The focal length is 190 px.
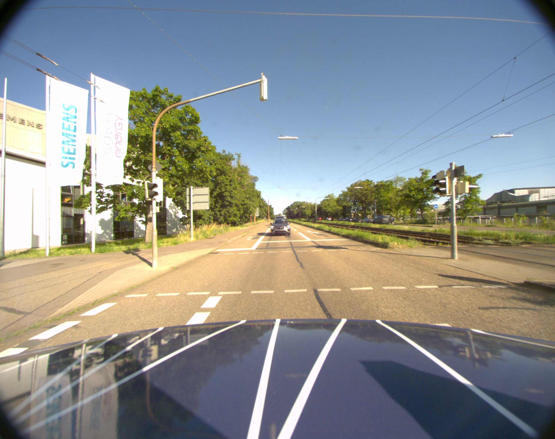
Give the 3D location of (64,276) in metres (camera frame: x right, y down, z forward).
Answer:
(-6.80, 1.74, 6.20)

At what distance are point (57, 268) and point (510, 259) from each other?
16.5m

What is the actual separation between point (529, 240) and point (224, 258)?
16.1 m

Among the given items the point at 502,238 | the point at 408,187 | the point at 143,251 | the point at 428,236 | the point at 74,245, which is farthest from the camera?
the point at 408,187

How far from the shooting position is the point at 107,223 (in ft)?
80.2

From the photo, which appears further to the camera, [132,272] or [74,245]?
[74,245]

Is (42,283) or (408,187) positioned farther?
(408,187)

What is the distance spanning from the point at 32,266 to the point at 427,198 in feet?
152

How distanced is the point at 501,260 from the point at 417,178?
118 ft

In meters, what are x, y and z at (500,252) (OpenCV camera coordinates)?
(9.21, 1.27, 8.07)

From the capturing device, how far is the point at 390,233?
60.6ft

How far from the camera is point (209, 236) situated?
1771cm

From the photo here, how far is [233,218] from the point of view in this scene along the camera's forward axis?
32404 millimetres

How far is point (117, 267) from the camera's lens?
286 inches

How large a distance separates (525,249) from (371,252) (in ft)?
21.8

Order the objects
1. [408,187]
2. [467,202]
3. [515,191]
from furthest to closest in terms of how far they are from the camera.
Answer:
[515,191], [408,187], [467,202]

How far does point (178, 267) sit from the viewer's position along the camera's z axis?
24.3 feet

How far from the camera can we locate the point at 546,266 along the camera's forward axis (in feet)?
19.5

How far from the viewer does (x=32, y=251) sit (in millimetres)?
14257

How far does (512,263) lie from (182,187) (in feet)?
89.4

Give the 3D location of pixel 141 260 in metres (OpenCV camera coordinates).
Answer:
(-6.03, 1.69, 8.58)

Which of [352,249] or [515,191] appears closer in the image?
[352,249]

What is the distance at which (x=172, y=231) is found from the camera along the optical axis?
1540 inches
